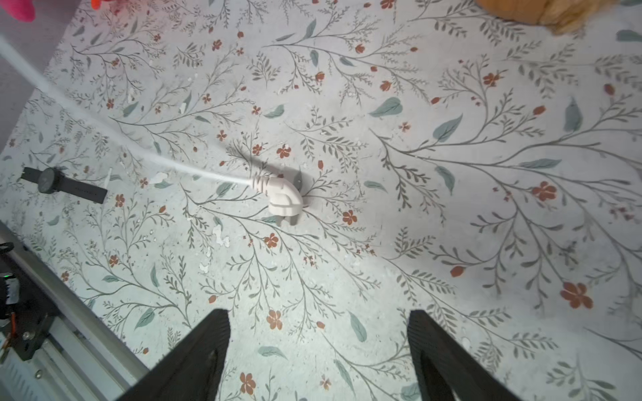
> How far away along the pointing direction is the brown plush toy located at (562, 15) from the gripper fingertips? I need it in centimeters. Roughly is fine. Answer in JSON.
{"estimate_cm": 17}
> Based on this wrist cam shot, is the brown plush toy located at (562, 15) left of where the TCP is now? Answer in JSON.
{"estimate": false}
